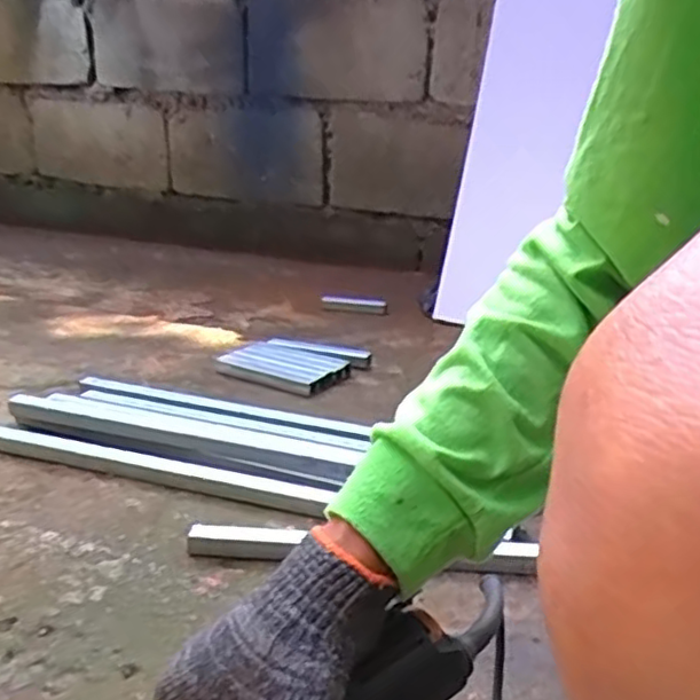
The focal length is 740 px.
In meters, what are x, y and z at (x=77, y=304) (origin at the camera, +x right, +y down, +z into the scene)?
(-0.498, -0.081, 1.368)

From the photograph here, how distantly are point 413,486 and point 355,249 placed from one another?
1.36 metres

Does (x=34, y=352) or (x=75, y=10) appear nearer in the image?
(x=34, y=352)

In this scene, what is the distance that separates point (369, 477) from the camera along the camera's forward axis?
0.34 metres

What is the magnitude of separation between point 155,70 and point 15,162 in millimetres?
510

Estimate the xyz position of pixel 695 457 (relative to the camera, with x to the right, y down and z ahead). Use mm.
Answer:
(46, 14, 96)

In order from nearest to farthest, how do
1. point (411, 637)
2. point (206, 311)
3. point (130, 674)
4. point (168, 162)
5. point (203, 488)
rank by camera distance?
point (411, 637) → point (130, 674) → point (203, 488) → point (206, 311) → point (168, 162)

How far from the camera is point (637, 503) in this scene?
101mm

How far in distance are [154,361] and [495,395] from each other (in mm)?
836

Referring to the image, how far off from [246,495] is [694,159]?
0.54 meters

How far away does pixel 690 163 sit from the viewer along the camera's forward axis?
0.988 feet

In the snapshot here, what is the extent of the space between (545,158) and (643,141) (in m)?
1.10

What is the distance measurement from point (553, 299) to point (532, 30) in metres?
1.09

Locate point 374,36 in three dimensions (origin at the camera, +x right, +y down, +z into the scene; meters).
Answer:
(0.047, -0.608, 1.512)

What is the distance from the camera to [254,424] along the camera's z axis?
0.85 meters

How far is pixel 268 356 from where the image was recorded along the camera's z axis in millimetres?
1085

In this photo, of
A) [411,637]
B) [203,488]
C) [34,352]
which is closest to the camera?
[411,637]

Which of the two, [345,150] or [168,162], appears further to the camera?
[168,162]

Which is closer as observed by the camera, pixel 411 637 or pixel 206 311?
pixel 411 637

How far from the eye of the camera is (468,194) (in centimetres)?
131.8

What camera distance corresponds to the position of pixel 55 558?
0.64 meters

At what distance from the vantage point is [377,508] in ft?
1.07

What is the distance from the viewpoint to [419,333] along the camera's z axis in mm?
1239
